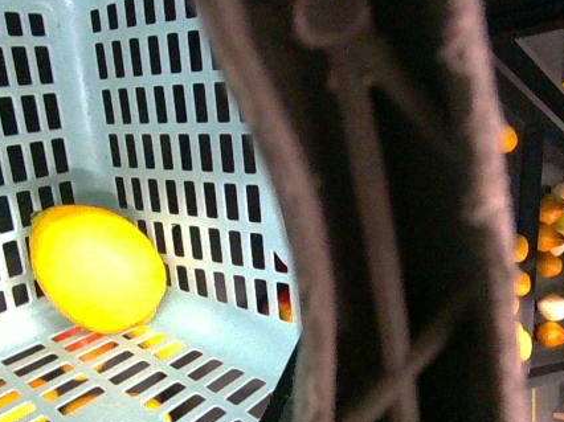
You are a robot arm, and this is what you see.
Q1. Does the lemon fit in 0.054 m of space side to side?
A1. nope

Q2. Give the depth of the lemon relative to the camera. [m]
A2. 0.290

